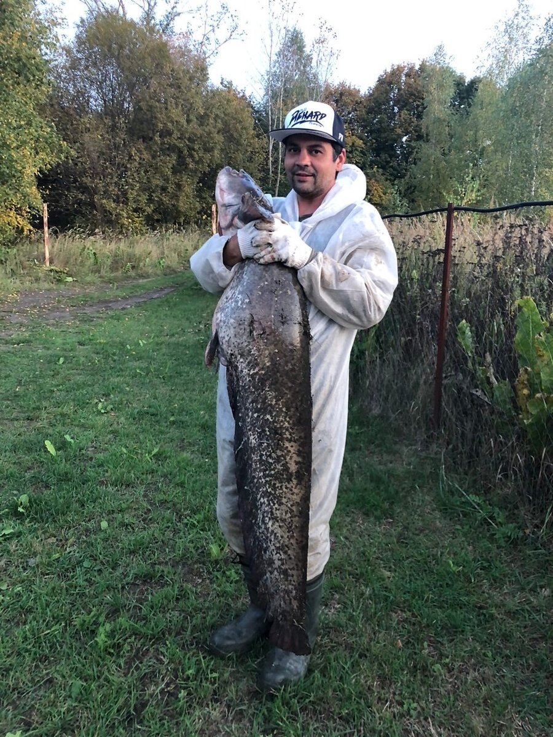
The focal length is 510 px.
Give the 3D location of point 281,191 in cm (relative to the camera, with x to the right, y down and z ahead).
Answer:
(27, -928, 2689)

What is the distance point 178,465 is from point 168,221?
22.1 meters

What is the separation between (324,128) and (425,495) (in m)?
2.75

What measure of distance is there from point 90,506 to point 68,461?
2.51ft

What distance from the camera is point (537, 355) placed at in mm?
3307

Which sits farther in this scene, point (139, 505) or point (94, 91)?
point (94, 91)

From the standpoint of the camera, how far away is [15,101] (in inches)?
513

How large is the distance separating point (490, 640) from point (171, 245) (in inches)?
716

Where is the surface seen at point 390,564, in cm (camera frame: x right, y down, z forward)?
(68, 117, 306)

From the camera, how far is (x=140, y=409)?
5324 mm

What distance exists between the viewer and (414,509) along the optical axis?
11.9ft

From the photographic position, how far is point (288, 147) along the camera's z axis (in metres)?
2.13

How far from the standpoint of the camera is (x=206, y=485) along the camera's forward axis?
3838 millimetres

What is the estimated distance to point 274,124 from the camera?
93.2ft

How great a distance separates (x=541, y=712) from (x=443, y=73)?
33.3 metres

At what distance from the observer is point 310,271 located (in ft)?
5.83

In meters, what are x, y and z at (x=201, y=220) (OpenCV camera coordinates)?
(-3.71, -7.31, 25.30)

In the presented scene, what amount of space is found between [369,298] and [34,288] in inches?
531

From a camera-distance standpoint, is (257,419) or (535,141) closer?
(257,419)

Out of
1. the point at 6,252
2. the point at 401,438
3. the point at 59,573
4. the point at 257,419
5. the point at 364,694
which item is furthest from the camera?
the point at 6,252

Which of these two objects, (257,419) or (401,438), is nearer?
(257,419)

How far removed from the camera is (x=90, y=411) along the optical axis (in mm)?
5281

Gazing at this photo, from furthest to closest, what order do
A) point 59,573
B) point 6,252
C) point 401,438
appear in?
point 6,252, point 401,438, point 59,573
